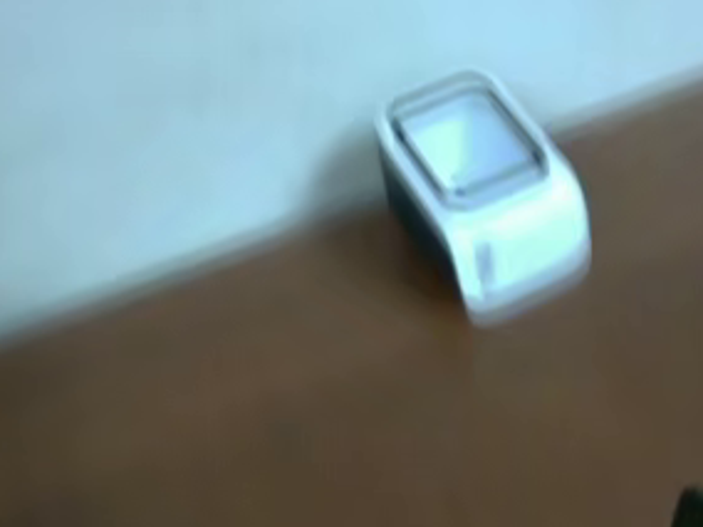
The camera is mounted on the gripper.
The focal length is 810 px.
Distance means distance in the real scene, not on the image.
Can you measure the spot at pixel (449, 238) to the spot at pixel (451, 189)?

~32 mm.

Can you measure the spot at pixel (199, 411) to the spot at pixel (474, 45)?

~301 mm.

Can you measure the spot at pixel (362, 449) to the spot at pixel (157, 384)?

~140 mm.

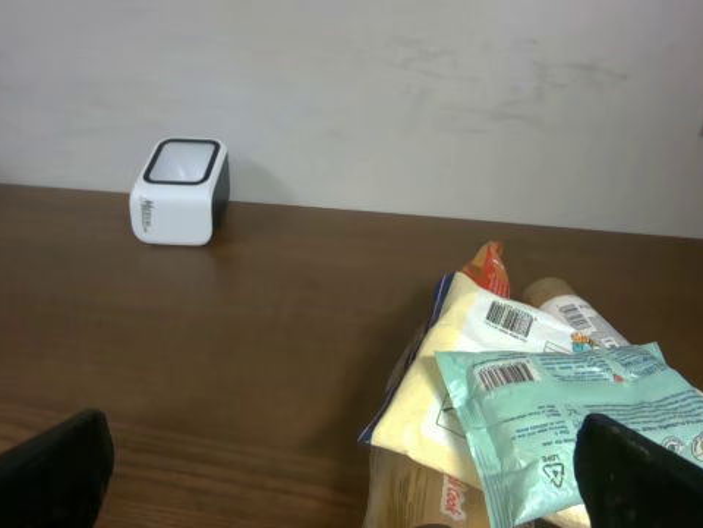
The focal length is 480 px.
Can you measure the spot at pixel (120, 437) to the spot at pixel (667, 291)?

~501 mm.

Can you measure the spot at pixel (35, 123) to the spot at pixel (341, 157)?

~416 mm.

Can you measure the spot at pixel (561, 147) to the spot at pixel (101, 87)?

~566 mm.

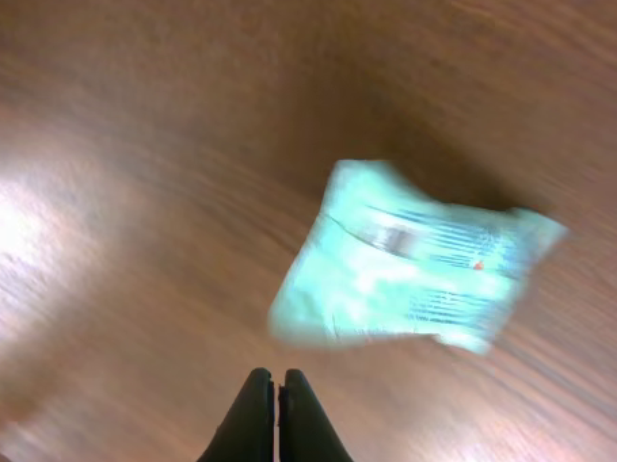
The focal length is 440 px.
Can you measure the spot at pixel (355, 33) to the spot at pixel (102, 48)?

~162 mm.

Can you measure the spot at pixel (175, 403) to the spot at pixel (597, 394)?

~256 mm.

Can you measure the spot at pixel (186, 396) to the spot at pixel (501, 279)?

~215 mm.

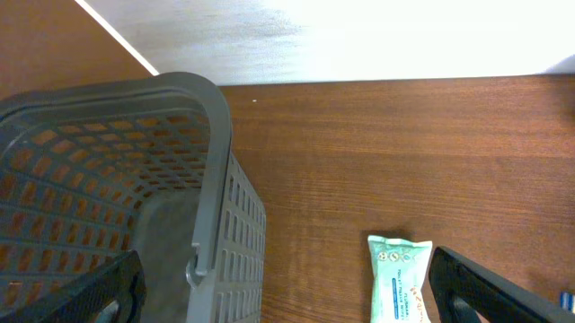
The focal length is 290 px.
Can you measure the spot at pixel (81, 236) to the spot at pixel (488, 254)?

~566 mm.

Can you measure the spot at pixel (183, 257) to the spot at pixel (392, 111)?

~440 mm.

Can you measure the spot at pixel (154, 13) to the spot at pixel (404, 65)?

~433 mm.

